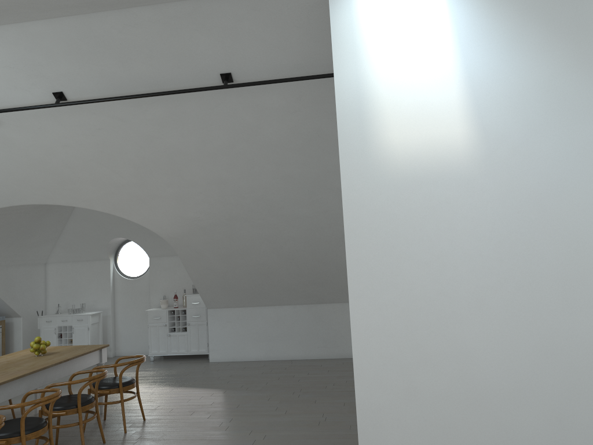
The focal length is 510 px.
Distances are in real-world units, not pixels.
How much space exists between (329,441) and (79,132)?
4363mm

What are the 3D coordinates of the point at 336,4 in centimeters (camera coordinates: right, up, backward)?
(29, 149, -379)

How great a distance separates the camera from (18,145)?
20.4 ft

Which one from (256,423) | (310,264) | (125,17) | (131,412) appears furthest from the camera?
(310,264)

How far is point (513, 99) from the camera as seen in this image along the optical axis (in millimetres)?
3539

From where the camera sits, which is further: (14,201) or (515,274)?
(14,201)

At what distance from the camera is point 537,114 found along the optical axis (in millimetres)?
3508

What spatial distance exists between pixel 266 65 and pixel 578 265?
3.38 meters

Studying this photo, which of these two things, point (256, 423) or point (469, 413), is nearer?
point (469, 413)

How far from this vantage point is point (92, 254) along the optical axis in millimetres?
9975

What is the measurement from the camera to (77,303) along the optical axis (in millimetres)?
10092

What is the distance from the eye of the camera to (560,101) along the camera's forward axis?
138 inches

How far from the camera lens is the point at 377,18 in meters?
3.73

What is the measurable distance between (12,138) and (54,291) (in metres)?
4.96

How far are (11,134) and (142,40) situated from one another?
2.24 meters

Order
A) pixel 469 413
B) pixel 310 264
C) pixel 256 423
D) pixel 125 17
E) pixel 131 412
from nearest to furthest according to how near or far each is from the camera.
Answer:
pixel 469 413
pixel 125 17
pixel 256 423
pixel 131 412
pixel 310 264

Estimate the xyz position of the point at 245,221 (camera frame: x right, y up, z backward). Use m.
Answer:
(-0.70, -0.20, -7.11)

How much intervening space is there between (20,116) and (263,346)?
518cm

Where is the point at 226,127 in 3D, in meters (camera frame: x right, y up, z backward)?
(-0.80, 0.91, -5.87)

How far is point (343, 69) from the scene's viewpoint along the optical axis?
12.3 feet

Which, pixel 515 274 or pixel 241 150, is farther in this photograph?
pixel 241 150

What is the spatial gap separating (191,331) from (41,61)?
5.43 meters

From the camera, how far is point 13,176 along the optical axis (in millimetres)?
6625
